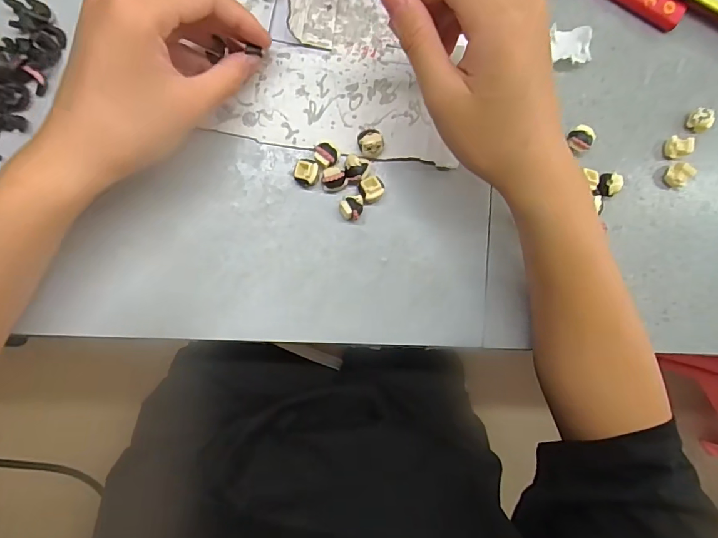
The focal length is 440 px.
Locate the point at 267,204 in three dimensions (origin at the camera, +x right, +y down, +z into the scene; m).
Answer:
(-0.060, -0.043, 0.287)

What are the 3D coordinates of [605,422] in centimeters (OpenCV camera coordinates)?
(15.3, 9.6, 27.1)

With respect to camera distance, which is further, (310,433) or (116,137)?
(310,433)

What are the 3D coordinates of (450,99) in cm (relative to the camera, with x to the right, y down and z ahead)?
(4.4, -8.3, 21.3)

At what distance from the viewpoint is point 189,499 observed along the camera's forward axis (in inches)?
11.60

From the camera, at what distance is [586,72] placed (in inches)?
11.99

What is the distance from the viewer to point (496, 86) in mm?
202

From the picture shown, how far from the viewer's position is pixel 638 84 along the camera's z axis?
1.009ft

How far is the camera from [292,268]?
0.291 meters

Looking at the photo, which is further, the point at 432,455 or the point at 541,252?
the point at 432,455

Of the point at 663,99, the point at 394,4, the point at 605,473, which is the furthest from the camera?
the point at 663,99

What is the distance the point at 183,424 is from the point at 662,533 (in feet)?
1.067

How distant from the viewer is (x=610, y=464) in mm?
275

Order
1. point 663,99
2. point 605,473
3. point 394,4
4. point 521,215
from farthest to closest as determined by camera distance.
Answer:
1. point 663,99
2. point 605,473
3. point 521,215
4. point 394,4

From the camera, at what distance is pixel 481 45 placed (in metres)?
0.198

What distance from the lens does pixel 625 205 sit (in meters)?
0.310

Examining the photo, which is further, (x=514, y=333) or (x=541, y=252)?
(x=514, y=333)

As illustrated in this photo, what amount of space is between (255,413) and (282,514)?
3.42 inches

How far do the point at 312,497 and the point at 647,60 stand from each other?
0.394 metres

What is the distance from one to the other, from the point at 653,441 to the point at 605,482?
3.9 centimetres

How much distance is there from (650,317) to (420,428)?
0.192 metres

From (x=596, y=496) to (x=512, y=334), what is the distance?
11.0cm

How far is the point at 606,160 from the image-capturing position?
307mm
